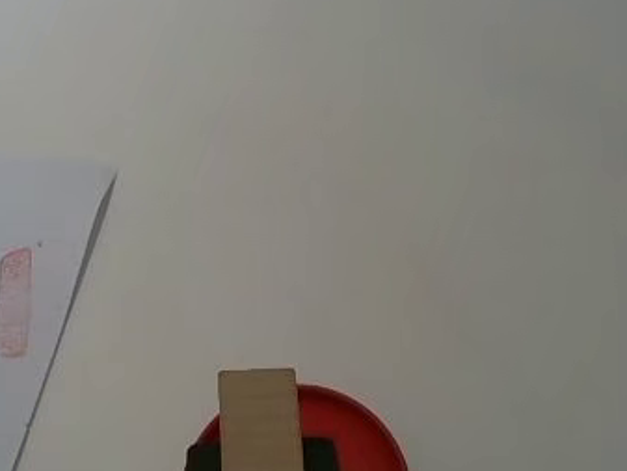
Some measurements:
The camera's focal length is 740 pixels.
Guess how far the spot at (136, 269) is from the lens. ~253 millimetres
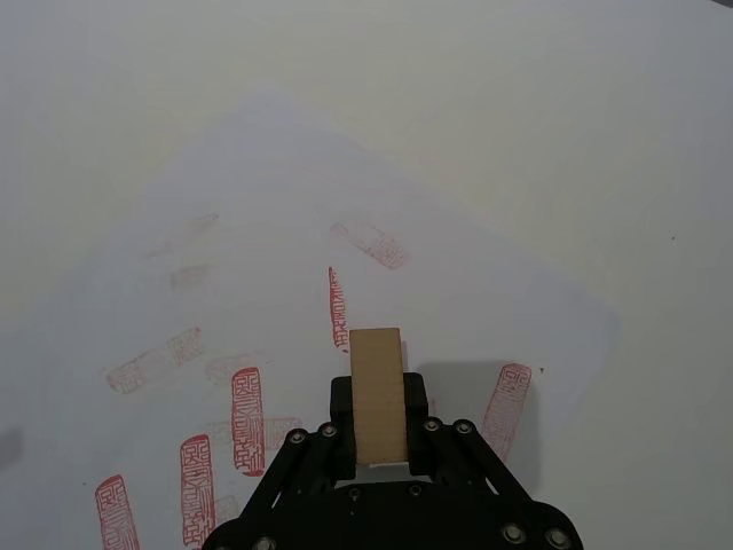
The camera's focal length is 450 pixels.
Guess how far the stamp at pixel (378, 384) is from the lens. ~155 millimetres
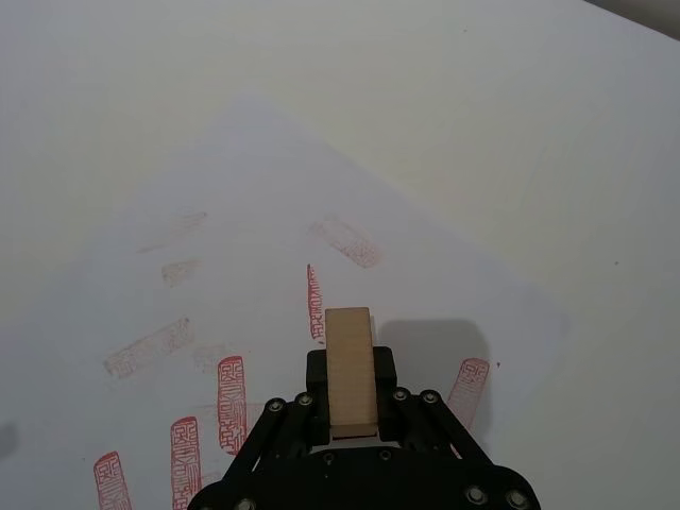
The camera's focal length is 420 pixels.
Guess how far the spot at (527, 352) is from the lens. ~180 millimetres
